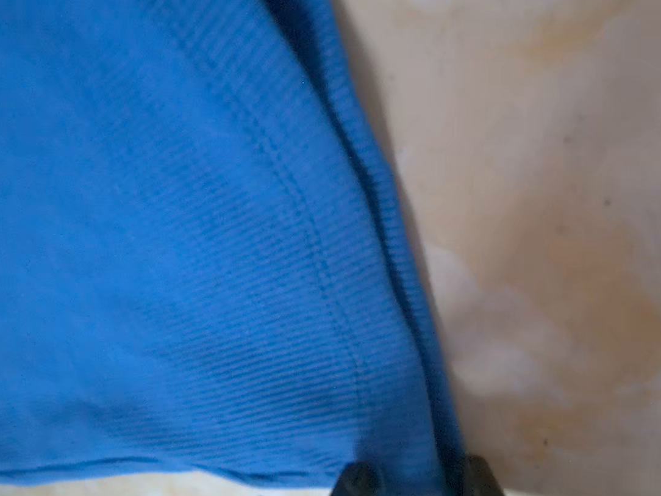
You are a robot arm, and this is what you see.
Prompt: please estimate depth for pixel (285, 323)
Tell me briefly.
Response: The depth is 9.6 centimetres.

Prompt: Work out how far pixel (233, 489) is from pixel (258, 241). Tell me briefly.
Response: Looks like 8.6 centimetres.

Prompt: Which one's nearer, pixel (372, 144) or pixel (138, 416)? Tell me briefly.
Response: Pixel (372, 144) is closer to the camera.

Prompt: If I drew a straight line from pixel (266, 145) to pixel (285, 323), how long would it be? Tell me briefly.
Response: Just about 3.7 centimetres.

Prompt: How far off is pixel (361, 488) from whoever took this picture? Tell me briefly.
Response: Close to 8.3 centimetres.

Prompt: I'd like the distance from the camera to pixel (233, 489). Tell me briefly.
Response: The depth is 13.6 centimetres.

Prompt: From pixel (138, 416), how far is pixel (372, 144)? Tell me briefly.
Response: Looks like 10.5 centimetres.

